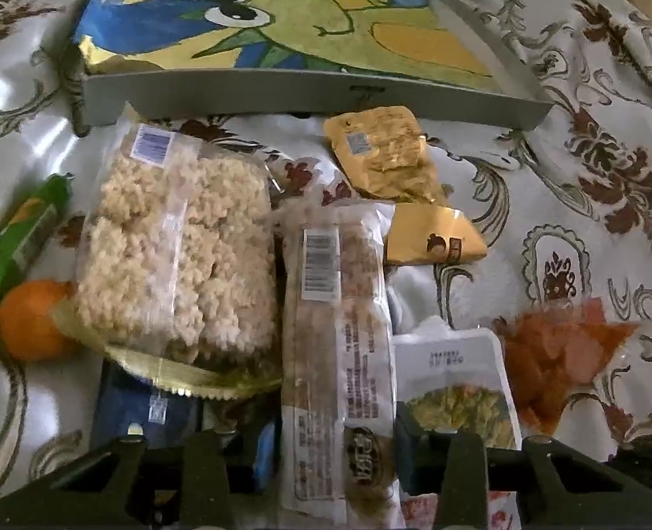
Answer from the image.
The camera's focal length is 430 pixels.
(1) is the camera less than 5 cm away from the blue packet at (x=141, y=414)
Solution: no
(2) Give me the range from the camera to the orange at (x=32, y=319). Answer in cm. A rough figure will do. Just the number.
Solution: 12
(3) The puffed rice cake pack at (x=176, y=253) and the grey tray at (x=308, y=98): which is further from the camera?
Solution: grey tray
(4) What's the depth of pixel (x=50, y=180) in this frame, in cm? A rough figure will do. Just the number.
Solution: 17
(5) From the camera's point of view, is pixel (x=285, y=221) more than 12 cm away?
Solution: yes
